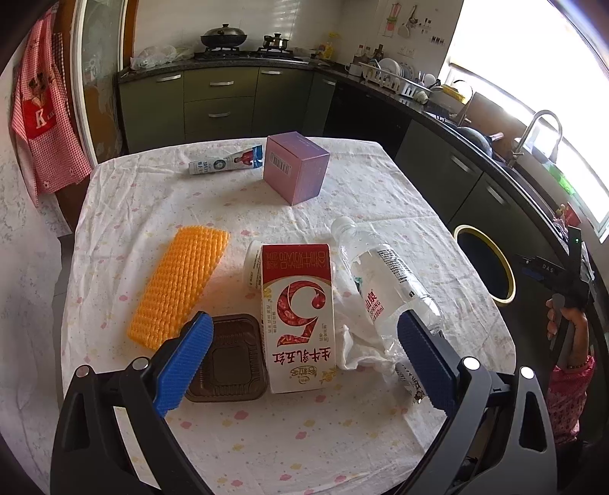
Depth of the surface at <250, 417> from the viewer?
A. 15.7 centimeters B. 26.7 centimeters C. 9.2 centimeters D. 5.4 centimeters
A
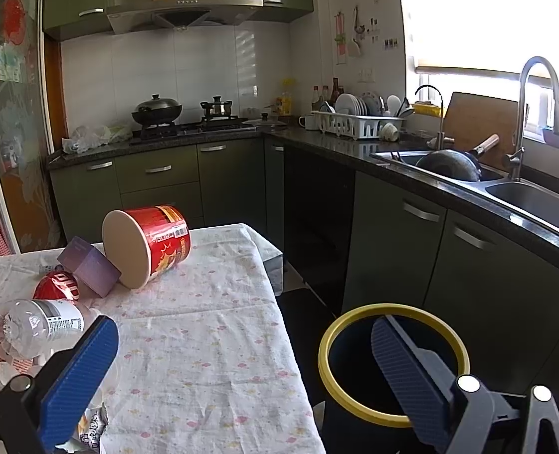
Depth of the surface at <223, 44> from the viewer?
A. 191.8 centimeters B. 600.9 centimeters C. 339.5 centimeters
A
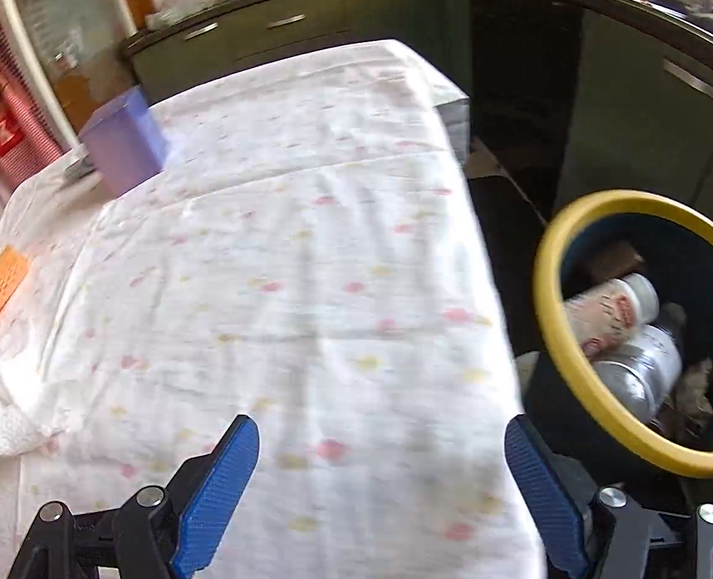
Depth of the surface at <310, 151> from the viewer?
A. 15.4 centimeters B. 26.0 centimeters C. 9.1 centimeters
B
